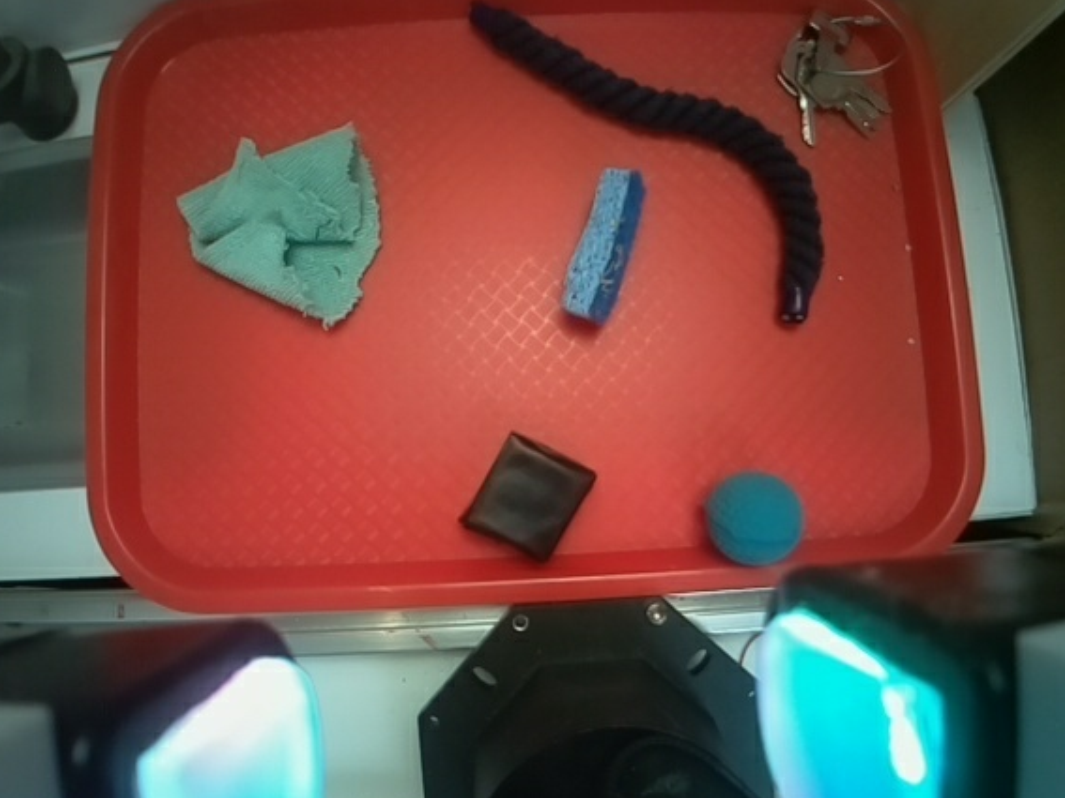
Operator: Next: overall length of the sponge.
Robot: 6.7 cm.
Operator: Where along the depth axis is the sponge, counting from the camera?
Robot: 25.8 cm.
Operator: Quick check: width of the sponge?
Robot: 2.2 cm.
